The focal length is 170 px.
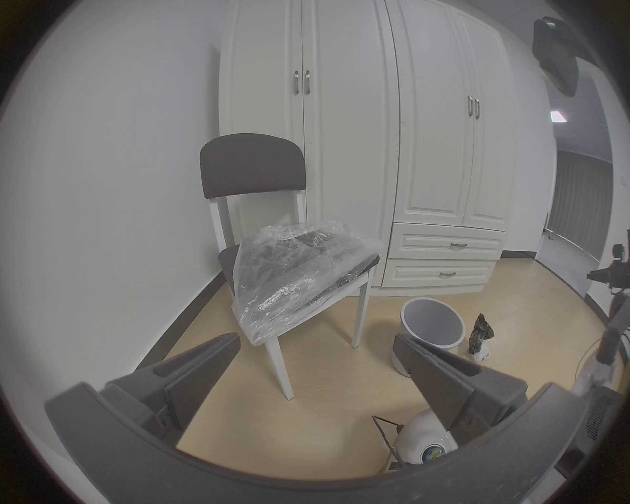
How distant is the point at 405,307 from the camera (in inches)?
20.90

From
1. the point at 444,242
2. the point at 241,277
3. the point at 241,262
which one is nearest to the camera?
the point at 241,277

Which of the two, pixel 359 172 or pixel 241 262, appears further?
pixel 359 172

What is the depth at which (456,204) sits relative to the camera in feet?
2.172

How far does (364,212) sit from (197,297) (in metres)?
0.974

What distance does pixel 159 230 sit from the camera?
57.0 centimetres

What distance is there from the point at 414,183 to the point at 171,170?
1.115m

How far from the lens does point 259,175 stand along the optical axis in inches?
20.83

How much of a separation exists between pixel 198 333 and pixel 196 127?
1.087 m

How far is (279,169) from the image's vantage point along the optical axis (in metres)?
0.574

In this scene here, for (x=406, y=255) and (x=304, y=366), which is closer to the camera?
(x=304, y=366)

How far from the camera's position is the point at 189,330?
0.695m

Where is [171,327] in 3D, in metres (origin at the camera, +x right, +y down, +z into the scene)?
(-0.665, 0.347, 0.602)

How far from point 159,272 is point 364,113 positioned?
1.087 meters

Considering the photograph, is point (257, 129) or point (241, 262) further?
point (257, 129)

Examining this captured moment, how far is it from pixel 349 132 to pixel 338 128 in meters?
0.046

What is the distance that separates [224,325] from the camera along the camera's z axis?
29.83 inches

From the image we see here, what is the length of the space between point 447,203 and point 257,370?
1.100 m

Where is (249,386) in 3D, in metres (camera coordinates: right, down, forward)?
(-0.232, 0.478, 0.490)

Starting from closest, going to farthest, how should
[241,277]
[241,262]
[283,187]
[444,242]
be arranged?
[241,277] → [241,262] → [283,187] → [444,242]

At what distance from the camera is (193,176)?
29.46 inches

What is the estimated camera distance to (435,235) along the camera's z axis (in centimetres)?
73.1

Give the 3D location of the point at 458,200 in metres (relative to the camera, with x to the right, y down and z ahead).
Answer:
(0.703, -0.253, 0.654)
